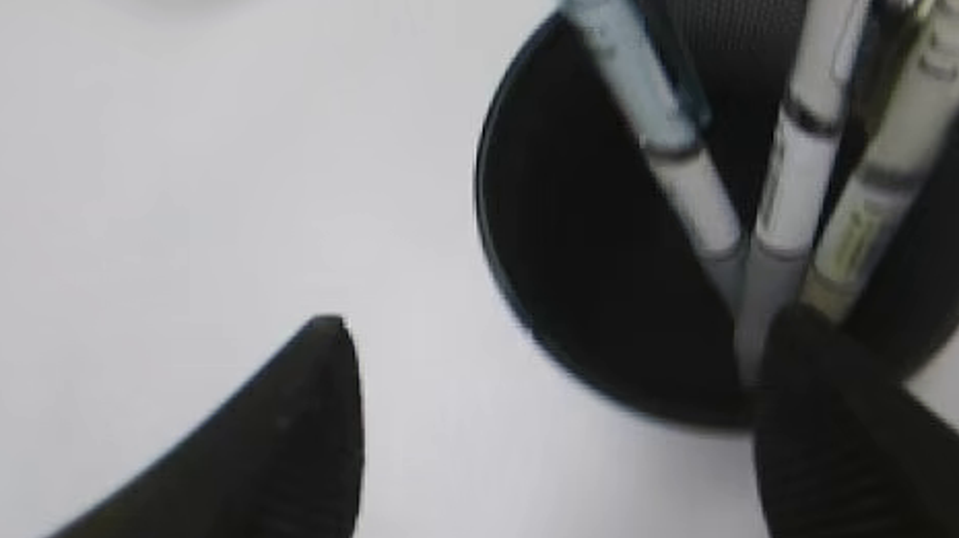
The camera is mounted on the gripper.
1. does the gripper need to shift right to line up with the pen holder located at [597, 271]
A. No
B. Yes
B
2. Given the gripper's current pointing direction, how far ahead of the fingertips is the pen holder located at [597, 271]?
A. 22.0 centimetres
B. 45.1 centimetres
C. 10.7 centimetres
C
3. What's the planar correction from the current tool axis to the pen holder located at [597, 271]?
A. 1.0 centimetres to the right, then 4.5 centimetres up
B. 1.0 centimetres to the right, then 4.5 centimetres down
B
